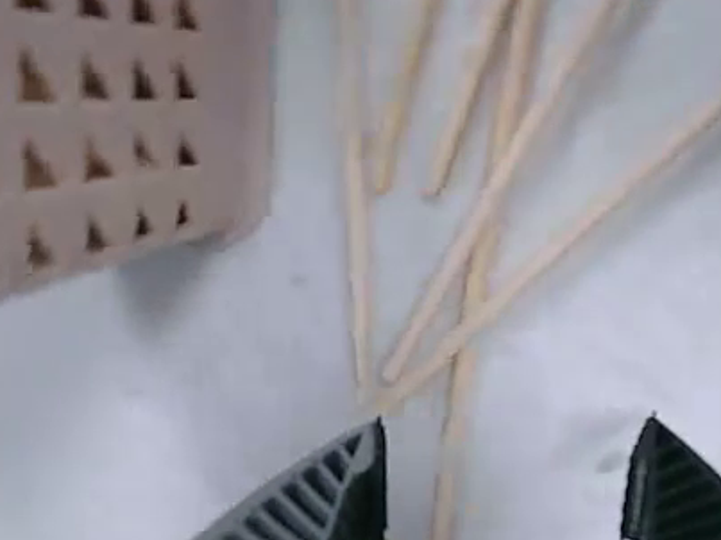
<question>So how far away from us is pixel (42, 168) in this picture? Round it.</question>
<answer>Pixel (42, 168) is at a depth of 17cm.</answer>
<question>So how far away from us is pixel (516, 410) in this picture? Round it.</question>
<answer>Pixel (516, 410) is at a depth of 22cm.</answer>
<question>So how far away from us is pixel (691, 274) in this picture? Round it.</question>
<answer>Pixel (691, 274) is at a depth of 19cm.</answer>
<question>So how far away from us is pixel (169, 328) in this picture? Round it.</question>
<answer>Pixel (169, 328) is at a depth of 26cm.</answer>
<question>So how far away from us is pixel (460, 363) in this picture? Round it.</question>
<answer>Pixel (460, 363) is at a depth of 22cm.</answer>
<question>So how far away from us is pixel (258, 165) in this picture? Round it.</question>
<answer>Pixel (258, 165) is at a depth of 23cm.</answer>
